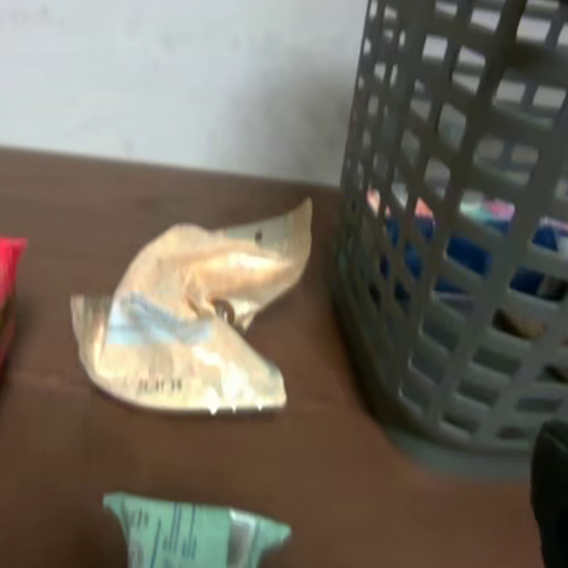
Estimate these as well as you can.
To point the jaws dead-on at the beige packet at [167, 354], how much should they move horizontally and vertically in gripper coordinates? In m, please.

0.035 meters to the left and 0.102 meters down.

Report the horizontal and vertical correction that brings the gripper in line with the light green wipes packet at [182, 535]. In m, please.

0.019 meters to the left and 0.124 meters down.

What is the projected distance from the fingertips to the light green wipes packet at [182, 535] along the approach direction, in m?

0.080 meters.

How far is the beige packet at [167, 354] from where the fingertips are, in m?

0.210 meters.

